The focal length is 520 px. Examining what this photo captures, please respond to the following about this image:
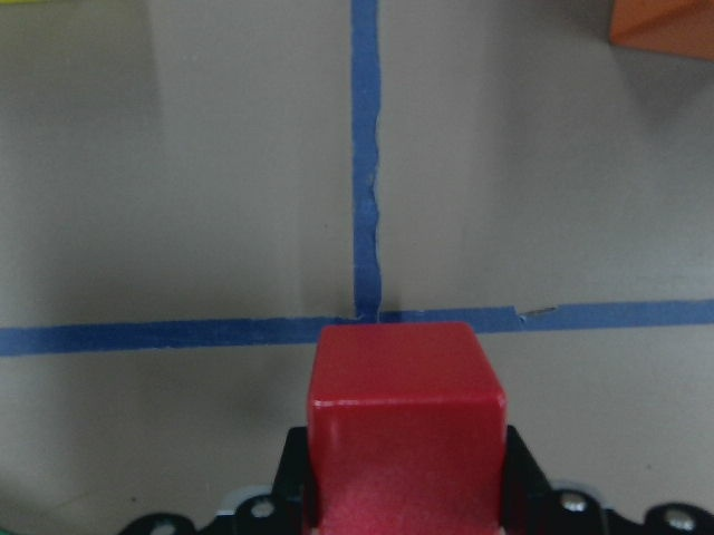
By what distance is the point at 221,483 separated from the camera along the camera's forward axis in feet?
0.634

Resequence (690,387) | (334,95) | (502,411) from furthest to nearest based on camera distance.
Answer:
(690,387) → (334,95) → (502,411)

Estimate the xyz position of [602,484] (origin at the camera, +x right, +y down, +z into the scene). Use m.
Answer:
(0.098, 0.086, 0.207)

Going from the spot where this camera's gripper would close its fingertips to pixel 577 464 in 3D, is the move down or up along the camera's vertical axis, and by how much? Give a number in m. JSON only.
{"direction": "down", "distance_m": 0.020}

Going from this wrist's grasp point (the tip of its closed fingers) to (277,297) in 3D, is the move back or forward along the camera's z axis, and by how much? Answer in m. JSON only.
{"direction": "forward", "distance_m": 0.022}

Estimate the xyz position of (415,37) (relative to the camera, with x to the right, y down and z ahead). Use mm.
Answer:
(18, -77, 171)

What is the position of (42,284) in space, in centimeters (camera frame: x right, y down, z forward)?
(-10.7, 0.5, 17.5)

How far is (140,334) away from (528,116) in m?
0.155

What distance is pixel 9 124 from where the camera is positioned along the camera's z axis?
0.542 feet

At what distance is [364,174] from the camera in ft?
0.582

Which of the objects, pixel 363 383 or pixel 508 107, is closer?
pixel 363 383

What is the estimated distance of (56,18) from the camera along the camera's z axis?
161 mm

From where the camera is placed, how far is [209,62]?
0.548 feet

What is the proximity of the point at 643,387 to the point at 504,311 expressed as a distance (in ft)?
0.214

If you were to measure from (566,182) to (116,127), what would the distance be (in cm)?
15.4

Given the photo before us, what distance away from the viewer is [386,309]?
18.6 cm

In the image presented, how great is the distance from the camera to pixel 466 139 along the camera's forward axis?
178 mm

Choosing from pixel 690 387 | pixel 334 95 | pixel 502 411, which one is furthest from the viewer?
pixel 690 387

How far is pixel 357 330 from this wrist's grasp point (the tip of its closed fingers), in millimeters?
41

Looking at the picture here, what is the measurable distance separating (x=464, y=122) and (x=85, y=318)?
0.147 meters

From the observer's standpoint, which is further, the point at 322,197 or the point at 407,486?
the point at 322,197

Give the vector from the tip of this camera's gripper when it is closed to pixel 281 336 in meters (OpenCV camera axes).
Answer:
(-0.040, -0.034, 0.025)

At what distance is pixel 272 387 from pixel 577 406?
0.383 ft

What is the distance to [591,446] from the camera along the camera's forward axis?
0.668ft

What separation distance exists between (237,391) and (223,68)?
11.1 cm

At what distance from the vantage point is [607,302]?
19.3 cm

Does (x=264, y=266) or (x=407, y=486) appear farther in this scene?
(x=264, y=266)
